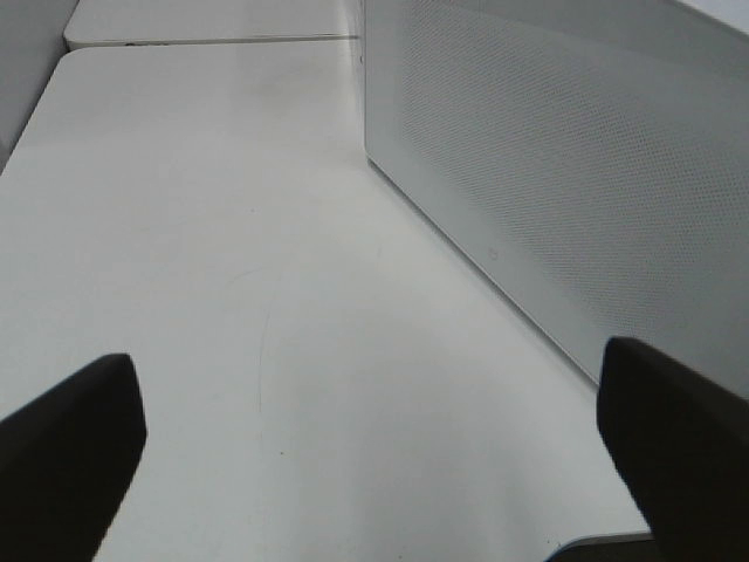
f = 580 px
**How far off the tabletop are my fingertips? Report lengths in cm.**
25.5cm.

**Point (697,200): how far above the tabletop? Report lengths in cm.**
17.8cm.

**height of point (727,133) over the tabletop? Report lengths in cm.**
21.4cm.

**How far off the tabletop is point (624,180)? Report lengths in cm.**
16.3cm.

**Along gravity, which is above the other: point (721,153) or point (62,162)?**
Point (721,153).

